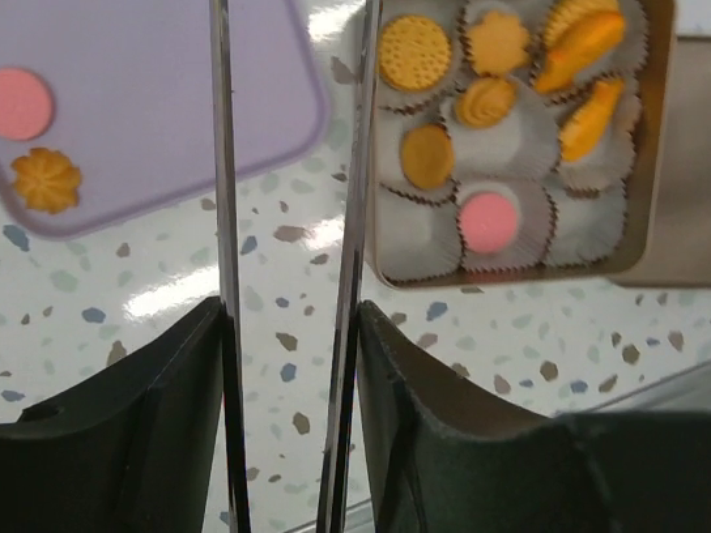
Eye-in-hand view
Which horizontal direction does the lilac tray near x=154, y=22 take toward the pink round in this image, right or left? -> left
Is the lilac tray near x=154, y=22 found to the left or right of the orange flower in this wrist-cam image? -> right
Compared to the lilac tray near x=154, y=22, which way vertically is the pink round in the image, down or up? -> down
